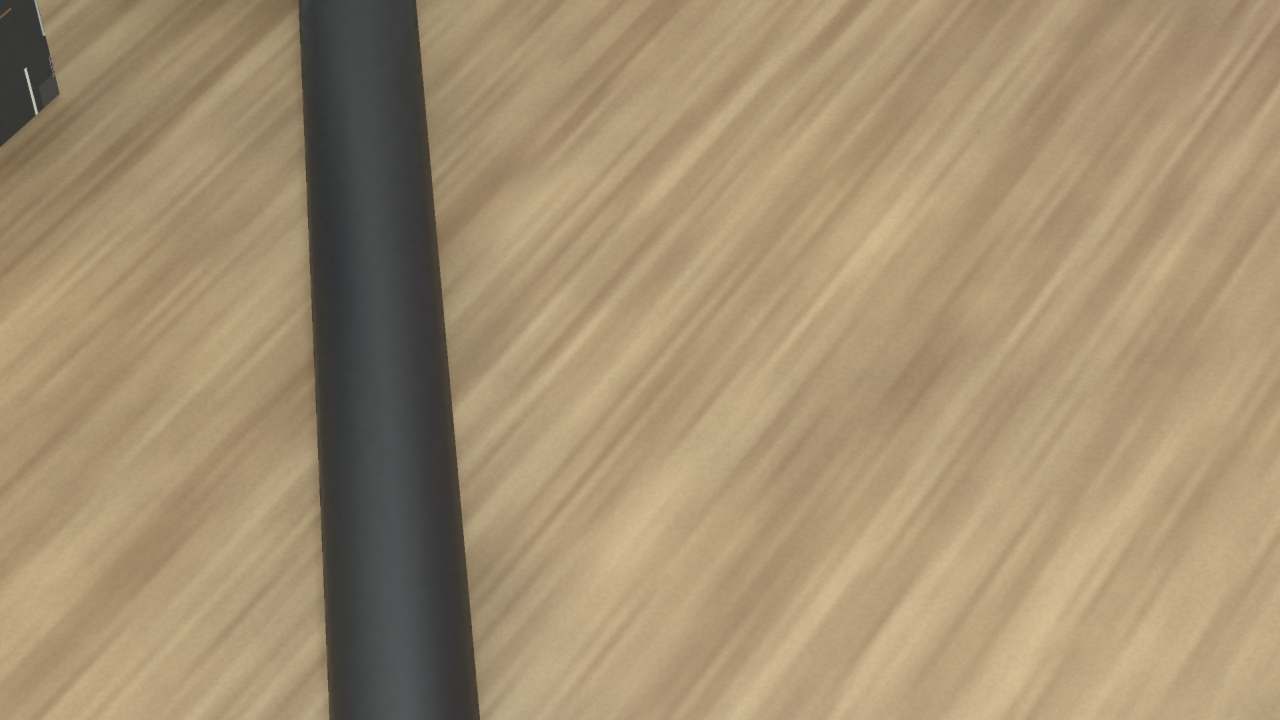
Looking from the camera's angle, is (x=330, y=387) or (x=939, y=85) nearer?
(x=330, y=387)

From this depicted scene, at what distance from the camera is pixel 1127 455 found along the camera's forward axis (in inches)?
20.24

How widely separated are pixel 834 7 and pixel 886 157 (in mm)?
49

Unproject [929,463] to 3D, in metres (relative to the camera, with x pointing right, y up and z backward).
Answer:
(0.054, -0.019, -0.514)

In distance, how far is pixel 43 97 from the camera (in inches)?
23.17

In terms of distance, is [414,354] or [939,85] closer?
[414,354]

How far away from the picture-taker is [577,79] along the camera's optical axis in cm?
59.2

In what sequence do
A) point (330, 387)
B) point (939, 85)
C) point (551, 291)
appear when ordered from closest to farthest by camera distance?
point (330, 387) < point (551, 291) < point (939, 85)

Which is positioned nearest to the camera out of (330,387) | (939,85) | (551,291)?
(330,387)

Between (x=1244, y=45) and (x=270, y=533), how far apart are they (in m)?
0.236

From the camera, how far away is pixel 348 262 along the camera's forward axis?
521 millimetres

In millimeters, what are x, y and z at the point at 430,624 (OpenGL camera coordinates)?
(-35, -44, -462)

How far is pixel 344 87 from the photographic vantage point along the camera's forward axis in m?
0.554

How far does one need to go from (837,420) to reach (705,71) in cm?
10.4

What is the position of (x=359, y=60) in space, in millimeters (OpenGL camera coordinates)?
(-57, 60, -559)

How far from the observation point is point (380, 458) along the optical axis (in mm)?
486

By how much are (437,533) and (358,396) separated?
0.112 feet

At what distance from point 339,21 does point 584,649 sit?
15.4 centimetres

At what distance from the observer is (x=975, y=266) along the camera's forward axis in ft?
1.802

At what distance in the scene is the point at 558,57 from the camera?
59.7cm

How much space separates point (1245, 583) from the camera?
1.616 feet

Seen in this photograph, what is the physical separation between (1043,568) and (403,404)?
118mm
